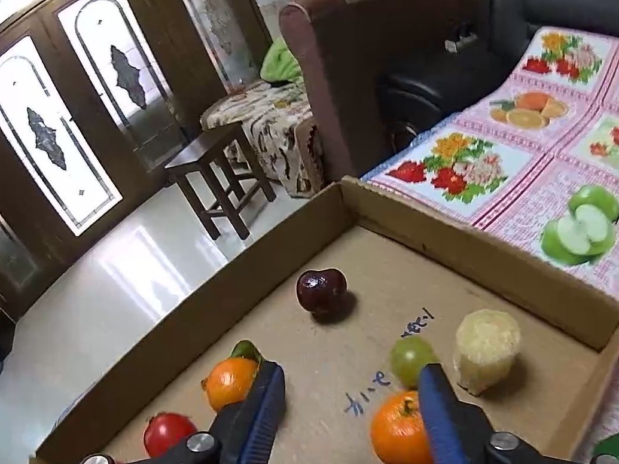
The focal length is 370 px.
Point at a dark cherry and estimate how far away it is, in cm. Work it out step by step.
Pixel: (321, 289)
Edges: (296, 295), (347, 290)
Span in the image = √((347 - 296)² + (295 - 290)²) = 51 px
Physical span ≈ 3.0 cm
Depth = focal length · physical span / span in the image = 370 · 3.0 / 51 = 21.8 cm
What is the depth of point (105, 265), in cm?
217.4
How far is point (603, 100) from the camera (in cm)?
28.7
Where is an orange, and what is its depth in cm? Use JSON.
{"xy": [399, 440], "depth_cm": 13.4}
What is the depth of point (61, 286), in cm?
222.1
